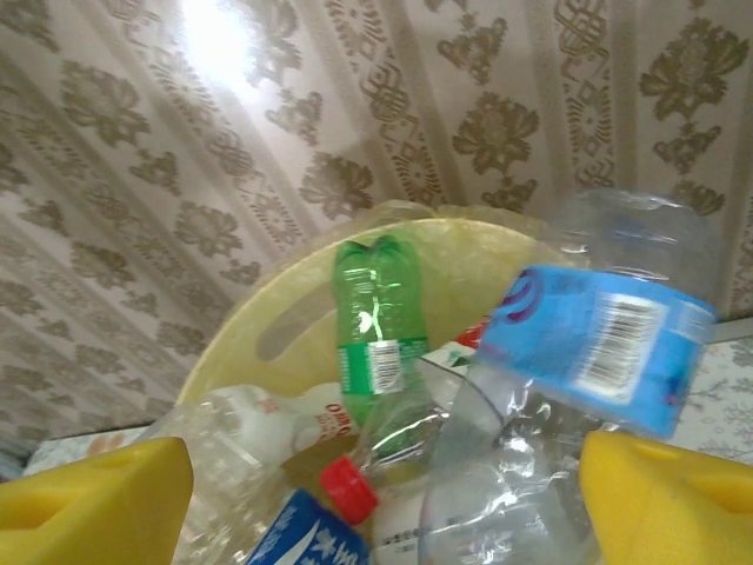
**How far is the red cap from where the picture was taken? Round it.**
Approximately 22 centimeters.

**So how long's the red cap? Round it.**
Approximately 3 centimeters.

**need width of the red cap
Round it.**
Approximately 2 centimeters.

**Using depth, how far is the green bottle near (382, 330) from the red cap near (347, 486)? Round it.**
Approximately 9 centimeters.

